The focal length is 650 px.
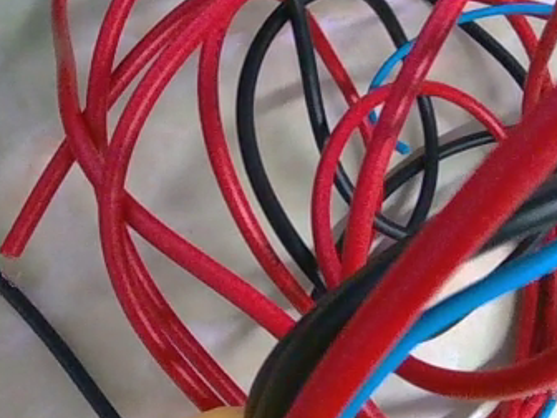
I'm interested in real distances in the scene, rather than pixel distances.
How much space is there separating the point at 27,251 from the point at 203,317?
0.126 ft

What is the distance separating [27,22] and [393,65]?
8.4 centimetres

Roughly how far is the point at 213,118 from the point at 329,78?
36 millimetres

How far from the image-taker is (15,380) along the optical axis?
0.125 metres

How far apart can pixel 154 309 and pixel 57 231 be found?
0.028 meters

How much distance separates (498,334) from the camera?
15.0 centimetres

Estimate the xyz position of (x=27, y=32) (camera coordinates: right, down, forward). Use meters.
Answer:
(-0.055, -0.039, 0.139)

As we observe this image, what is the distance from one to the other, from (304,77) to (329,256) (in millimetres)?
42

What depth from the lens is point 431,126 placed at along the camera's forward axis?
0.151m

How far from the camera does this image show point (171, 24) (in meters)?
0.136

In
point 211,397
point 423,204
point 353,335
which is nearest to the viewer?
point 353,335

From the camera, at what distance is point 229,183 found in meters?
0.129

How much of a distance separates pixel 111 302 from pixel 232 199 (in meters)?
0.033

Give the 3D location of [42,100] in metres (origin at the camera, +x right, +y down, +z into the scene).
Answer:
(-0.051, -0.023, 0.137)

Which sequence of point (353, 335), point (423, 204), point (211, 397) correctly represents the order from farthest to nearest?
point (423, 204) > point (211, 397) > point (353, 335)

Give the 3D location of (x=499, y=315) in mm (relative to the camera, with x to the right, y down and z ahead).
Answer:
(50, 24, 150)

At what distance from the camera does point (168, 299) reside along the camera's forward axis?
0.441 feet

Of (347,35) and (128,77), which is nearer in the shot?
(128,77)

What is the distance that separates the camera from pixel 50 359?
0.417 ft

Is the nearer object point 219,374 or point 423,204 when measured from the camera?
point 219,374

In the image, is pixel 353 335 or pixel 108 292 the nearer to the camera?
pixel 353 335

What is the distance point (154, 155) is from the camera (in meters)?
0.140

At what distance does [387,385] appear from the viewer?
0.141 meters
